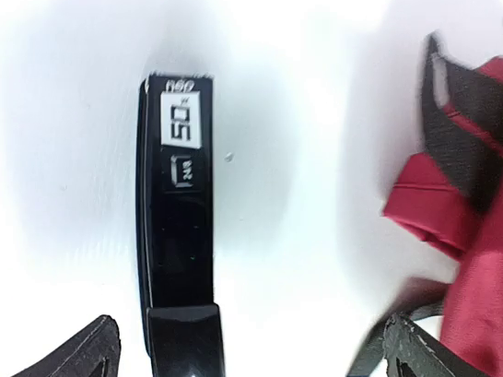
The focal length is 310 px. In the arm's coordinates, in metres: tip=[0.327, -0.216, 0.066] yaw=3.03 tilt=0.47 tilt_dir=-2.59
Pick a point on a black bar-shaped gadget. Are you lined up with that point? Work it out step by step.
Black bar-shaped gadget: at (174, 140)
Where the gripper would land: (209, 259)
Offset right in the picture ≈ -0.018 m
Offset up in the picture ≈ 0.061 m
Picture right, in the arm's axes = (cos(yaw), sin(yaw)) = (cos(3.03), sin(3.03)) = (-0.994, 0.111)
Picture up, in the arm's axes = (-sin(yaw), cos(yaw)) = (-0.111, -0.994)
Move = offset right * picture right + offset up * picture up = -0.018 * (-0.994, 0.111) + 0.061 * (-0.111, -0.994) = (0.011, -0.063) m
Target = tip + move = (0.327, -0.216) + (0.011, -0.063) = (0.338, -0.279) m
Distance to move = sqrt(0.011^2 + (-0.063)^2) = 0.064 m
Lined up (within 0.02 m)? 0.064 >= 0.02, so no
